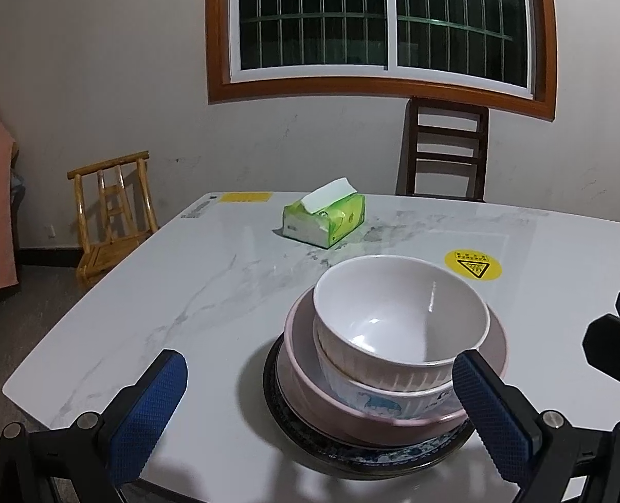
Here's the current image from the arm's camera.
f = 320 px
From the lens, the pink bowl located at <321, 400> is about 16.4 centimetres away.
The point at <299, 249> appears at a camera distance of 52.4 centimetres.
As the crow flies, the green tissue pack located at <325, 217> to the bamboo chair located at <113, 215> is 119.6 centimetres.
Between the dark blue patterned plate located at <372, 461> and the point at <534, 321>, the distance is 29.1 centimetres.
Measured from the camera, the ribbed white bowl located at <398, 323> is 23.9 centimetres away.
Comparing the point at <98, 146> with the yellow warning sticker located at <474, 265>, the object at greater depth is the point at <98, 146>.
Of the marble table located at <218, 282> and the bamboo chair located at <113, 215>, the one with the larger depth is the bamboo chair.
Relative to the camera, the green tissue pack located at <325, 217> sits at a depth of 50.5 centimetres.
